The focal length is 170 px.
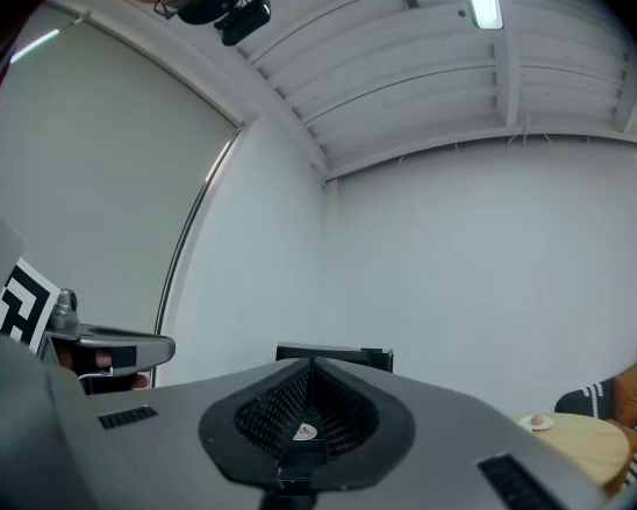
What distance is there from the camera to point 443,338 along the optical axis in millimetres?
1010

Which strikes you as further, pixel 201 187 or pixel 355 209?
pixel 355 209

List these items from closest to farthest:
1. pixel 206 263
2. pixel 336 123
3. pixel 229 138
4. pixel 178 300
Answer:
pixel 178 300 < pixel 206 263 < pixel 229 138 < pixel 336 123

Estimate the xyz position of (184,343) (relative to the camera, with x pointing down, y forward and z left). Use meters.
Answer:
(0.383, 0.595, 0.595)

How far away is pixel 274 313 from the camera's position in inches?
44.16

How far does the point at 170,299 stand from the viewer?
704 mm

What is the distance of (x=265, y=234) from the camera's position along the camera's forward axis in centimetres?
117.0

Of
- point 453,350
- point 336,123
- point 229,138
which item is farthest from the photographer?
point 336,123

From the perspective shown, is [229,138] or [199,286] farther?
[229,138]

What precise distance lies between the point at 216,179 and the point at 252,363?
1167 mm

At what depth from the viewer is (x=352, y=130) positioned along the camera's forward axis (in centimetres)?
171.2

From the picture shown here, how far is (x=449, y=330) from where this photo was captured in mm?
1012

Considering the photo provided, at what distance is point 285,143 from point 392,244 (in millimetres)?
1369

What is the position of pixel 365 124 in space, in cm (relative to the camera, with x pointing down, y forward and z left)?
(-139.0, 163.4, -50.6)

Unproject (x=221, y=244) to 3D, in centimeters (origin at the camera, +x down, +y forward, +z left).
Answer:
(-6.3, 86.4, 51.9)

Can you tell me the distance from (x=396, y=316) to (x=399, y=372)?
418mm

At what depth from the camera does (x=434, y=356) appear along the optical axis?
992 millimetres

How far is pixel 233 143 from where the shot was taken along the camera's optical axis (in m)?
1.20

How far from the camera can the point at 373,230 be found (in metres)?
1.62

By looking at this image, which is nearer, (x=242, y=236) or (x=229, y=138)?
(x=242, y=236)

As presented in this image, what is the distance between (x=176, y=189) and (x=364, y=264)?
1.52 meters

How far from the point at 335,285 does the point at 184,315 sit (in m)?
1.22

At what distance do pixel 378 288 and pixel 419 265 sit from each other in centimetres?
37.8
